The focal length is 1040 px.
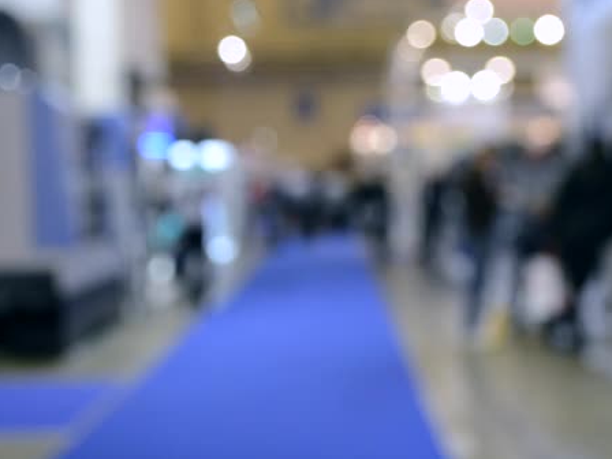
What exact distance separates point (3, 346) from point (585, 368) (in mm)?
3841

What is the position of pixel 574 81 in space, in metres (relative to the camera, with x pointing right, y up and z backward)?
(2.20, 1.21, -8.50)

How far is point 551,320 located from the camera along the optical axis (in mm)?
6841

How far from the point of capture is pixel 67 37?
33.7 feet

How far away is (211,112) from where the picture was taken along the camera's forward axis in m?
27.1

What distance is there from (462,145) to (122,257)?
9.05 meters

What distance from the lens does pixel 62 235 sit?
714cm

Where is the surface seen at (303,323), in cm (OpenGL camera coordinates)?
(-2, -75, -831)

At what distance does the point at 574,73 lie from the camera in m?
8.51

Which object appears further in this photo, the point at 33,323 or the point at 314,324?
the point at 314,324

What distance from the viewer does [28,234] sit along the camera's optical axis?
676cm

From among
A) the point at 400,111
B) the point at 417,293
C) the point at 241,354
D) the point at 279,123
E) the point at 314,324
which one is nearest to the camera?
the point at 241,354

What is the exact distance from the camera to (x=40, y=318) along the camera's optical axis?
6.83 meters

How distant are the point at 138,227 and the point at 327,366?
452cm

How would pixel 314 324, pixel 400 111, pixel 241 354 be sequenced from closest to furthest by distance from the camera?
1. pixel 241 354
2. pixel 314 324
3. pixel 400 111

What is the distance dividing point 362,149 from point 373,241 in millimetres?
9336

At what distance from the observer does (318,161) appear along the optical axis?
28.0 metres

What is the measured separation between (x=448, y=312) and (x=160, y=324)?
2545 mm

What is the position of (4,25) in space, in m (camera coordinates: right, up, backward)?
(-2.43, 1.64, -8.43)

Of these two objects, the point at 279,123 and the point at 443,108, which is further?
the point at 279,123

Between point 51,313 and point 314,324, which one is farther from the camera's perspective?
point 314,324

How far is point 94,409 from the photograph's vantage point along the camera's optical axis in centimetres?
504

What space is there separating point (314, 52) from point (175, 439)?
860 inches
